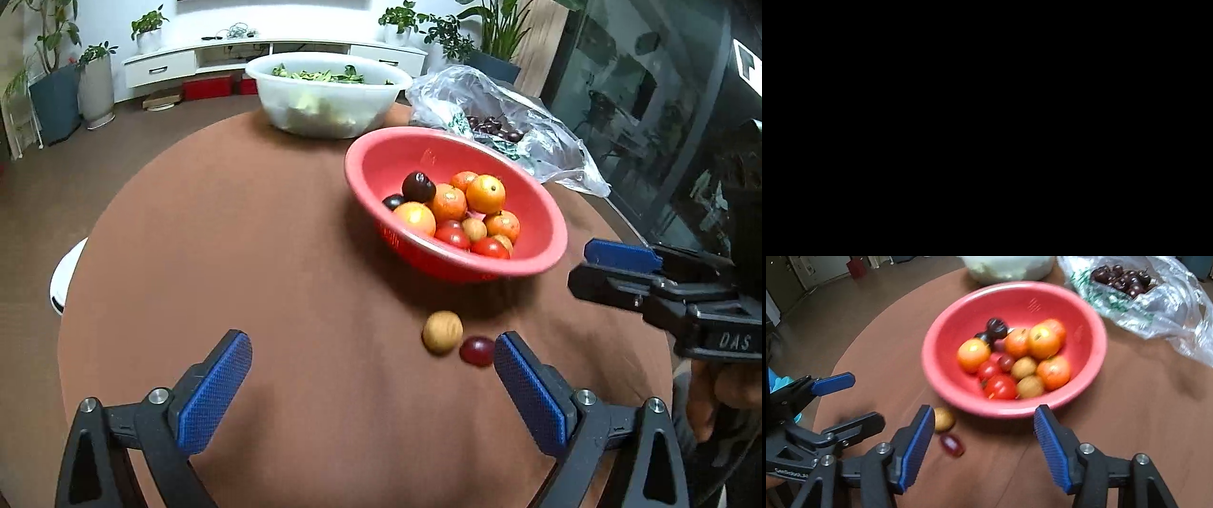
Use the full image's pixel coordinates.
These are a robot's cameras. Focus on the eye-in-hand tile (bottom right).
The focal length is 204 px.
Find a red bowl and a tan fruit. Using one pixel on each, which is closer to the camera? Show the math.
Red bowl: pixel (946, 332), depth ~ 24.5 cm
Tan fruit: pixel (945, 419), depth ~ 19.5 cm
Depths: 19.5 < 24.5
Closer to the camera: tan fruit
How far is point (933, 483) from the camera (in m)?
0.17
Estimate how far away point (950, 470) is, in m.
0.17
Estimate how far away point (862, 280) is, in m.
2.27
